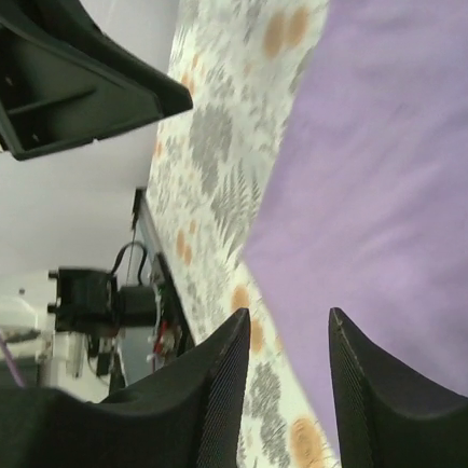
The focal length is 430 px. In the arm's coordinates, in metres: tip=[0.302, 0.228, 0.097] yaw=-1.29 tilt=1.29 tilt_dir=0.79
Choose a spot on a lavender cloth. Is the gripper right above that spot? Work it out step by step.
Lavender cloth: at (451, 196)
Where the gripper would land: (449, 316)
Error right in the image ≈ 0.005 m
Error up in the image ≈ 0.054 m
Image right, in the arm's axes = (cos(yaw), sin(yaw)) = (cos(-1.29), sin(-1.29)) = (0.277, -0.961)
Image up, in the arm's axes = (-sin(yaw), cos(yaw)) = (0.961, 0.277)
Move = error right × image right + error up × image up = 0.005 × (0.277, -0.961) + 0.054 × (0.961, 0.277) = (0.053, 0.010) m
New position = tip + move = (0.302, 0.228) + (0.053, 0.010) = (0.355, 0.238) m
Distance to move = √(0.053² + 0.010²) = 0.054 m
Lined up (within 0.02 m)? 0.054 ≥ 0.02, so no
